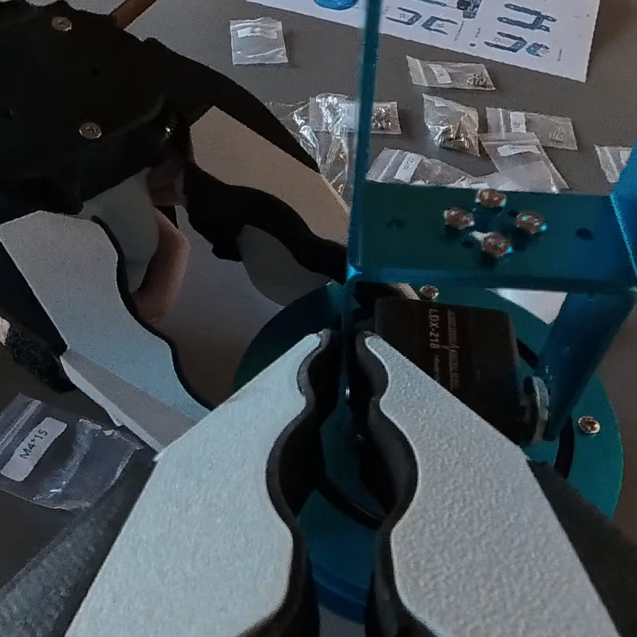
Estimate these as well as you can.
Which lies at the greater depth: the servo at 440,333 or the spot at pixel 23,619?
servo at 440,333
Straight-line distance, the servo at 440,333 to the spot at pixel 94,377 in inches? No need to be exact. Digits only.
4
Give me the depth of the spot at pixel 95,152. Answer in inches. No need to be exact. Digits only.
8
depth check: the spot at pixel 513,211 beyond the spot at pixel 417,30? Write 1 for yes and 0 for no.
0
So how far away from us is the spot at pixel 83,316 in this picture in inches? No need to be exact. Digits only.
7
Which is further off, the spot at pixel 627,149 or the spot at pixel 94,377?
spot at pixel 627,149
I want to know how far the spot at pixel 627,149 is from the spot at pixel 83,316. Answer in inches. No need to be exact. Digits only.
16
